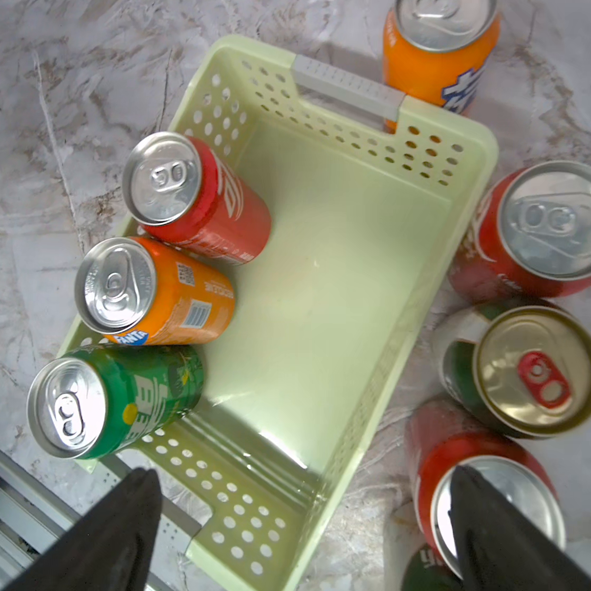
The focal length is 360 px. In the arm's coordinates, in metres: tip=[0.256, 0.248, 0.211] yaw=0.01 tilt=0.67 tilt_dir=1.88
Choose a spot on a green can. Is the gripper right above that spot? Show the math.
Green can: at (107, 393)
Where the gripper would land: (362, 397)
Offset right in the image ≈ -0.136 m
Offset up in the image ≈ 0.010 m
Image right, in the arm's axes = (cos(yaw), sin(yaw)) = (cos(0.01), sin(0.01)) = (1.000, 0.010)
Image up, in the arm's axes = (-sin(yaw), cos(yaw)) = (-0.010, 1.000)
Move = offset right × image right + offset up × image up = -0.136 × (1.000, 0.010) + 0.010 × (-0.010, 1.000) = (-0.136, 0.009) m
Target = tip + move = (0.256, 0.248) + (-0.136, 0.009) = (0.120, 0.257) m
Distance to move = √((-0.136)² + 0.009²) = 0.136 m
Lined up (within 0.02 m)? 0.136 ≥ 0.02, so no
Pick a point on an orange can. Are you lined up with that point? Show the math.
Orange can: at (149, 294)
Where the gripper would land: (362, 397)
Offset right in the image ≈ -0.111 m
Offset up in the image ≈ 0.062 m
Image right, in the arm's axes = (cos(yaw), sin(yaw)) = (cos(0.01), sin(0.01)) = (1.000, 0.010)
Image up, in the arm's axes = (-sin(yaw), cos(yaw)) = (-0.010, 1.000)
Move = offset right × image right + offset up × image up = -0.111 × (1.000, 0.010) + 0.062 × (-0.010, 1.000) = (-0.112, 0.061) m
Target = tip + move = (0.256, 0.248) + (-0.112, 0.061) = (0.144, 0.309) m
Distance to move = √((-0.112)² + 0.061²) = 0.128 m
Lined up (within 0.02 m)? 0.128 ≥ 0.02, so no
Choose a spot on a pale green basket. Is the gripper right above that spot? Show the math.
Pale green basket: at (370, 196)
Where the gripper would land: (362, 397)
Offset right in the image ≈ 0.010 m
Offset up in the image ≈ 0.154 m
Image right, in the arm's axes = (cos(yaw), sin(yaw)) = (cos(0.01), sin(0.01)) = (1.000, 0.010)
Image up, in the arm's axes = (-sin(yaw), cos(yaw)) = (-0.010, 1.000)
Move = offset right × image right + offset up × image up = 0.010 × (1.000, 0.010) + 0.154 × (-0.010, 1.000) = (0.008, 0.154) m
Target = tip + move = (0.256, 0.248) + (0.008, 0.154) = (0.264, 0.402) m
Distance to move = √(0.008² + 0.154²) = 0.154 m
Lined up (within 0.02 m)? 0.154 ≥ 0.02, so no
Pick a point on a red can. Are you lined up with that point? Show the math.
Red can: at (194, 204)
Where the gripper would land: (362, 397)
Offset right in the image ≈ -0.086 m
Offset up in the image ≈ 0.111 m
Image right, in the arm's axes = (cos(yaw), sin(yaw)) = (cos(0.01), sin(0.01)) = (1.000, 0.010)
Image up, in the arm's axes = (-sin(yaw), cos(yaw)) = (-0.010, 1.000)
Move = offset right × image right + offset up × image up = -0.086 × (1.000, 0.010) + 0.111 × (-0.010, 1.000) = (-0.087, 0.110) m
Target = tip + move = (0.256, 0.248) + (-0.087, 0.110) = (0.169, 0.358) m
Distance to move = √((-0.087)² + 0.110²) = 0.140 m
Lined up (within 0.02 m)? 0.140 ≥ 0.02, so no
